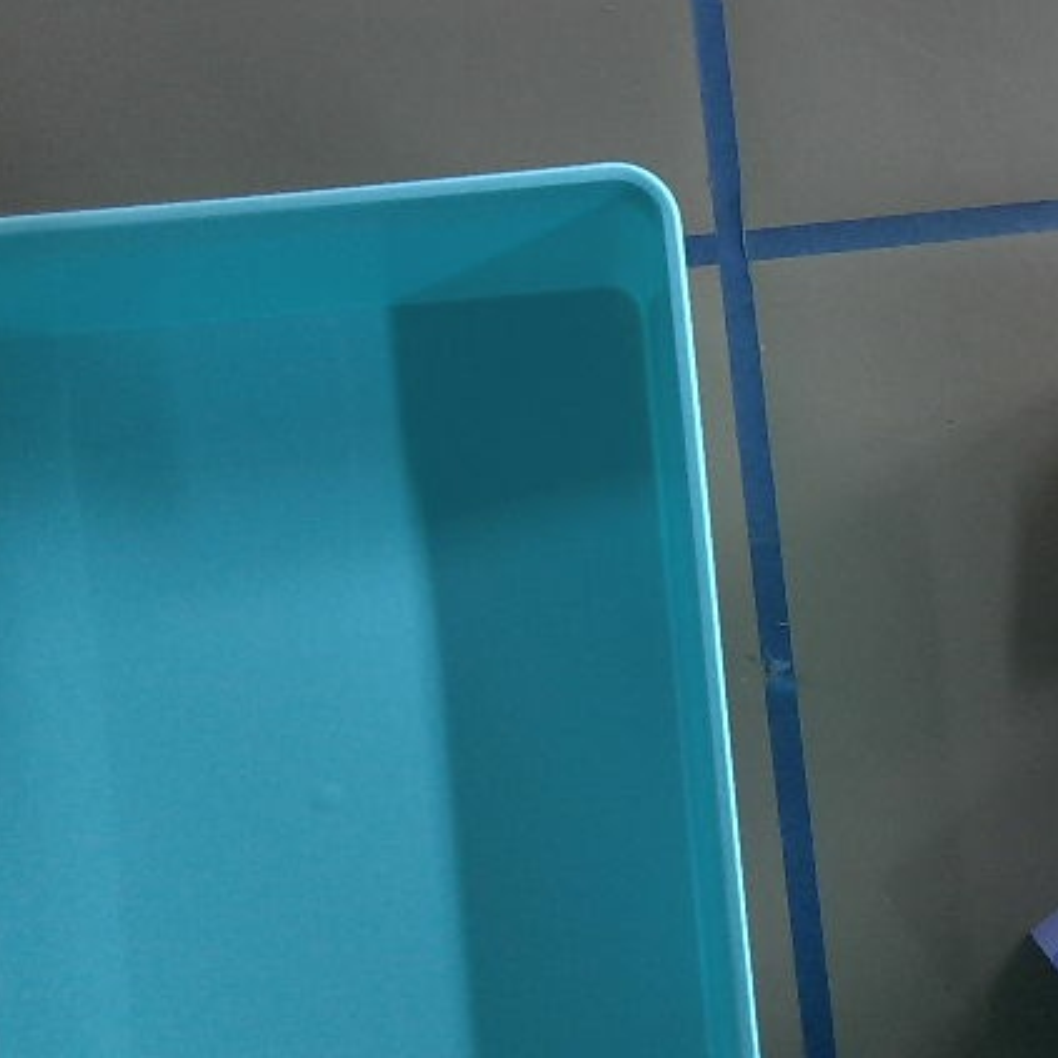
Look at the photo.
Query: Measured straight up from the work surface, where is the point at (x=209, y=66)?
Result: 0.0 centimeters
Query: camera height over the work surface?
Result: 37.5 centimeters
